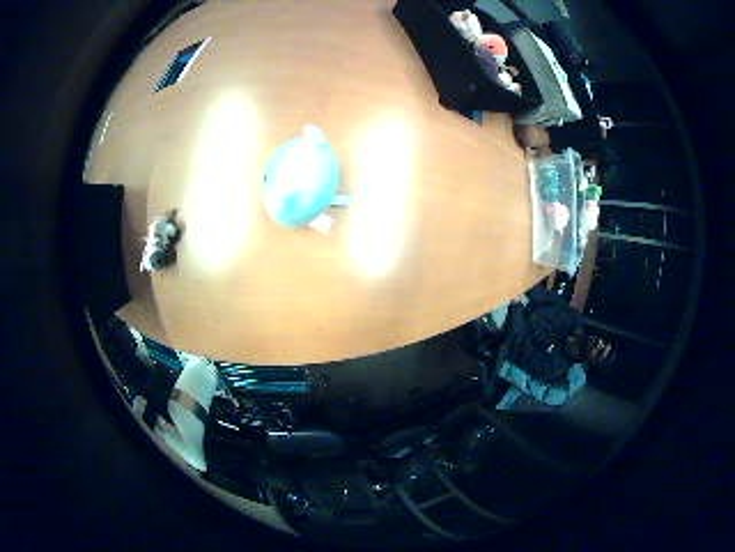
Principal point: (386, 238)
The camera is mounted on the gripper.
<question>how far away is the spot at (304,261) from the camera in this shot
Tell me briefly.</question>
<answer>Its depth is about 26.4 cm.</answer>
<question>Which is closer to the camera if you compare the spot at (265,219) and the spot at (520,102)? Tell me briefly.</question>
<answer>Looks like the spot at (265,219).</answer>
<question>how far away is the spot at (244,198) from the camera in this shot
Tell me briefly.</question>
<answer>Roughly 21.6 cm from the viewpoint.</answer>
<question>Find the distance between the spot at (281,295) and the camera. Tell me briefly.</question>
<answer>About 25.3 cm.</answer>
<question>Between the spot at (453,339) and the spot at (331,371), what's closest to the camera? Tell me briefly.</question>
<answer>The spot at (331,371) is in front.</answer>
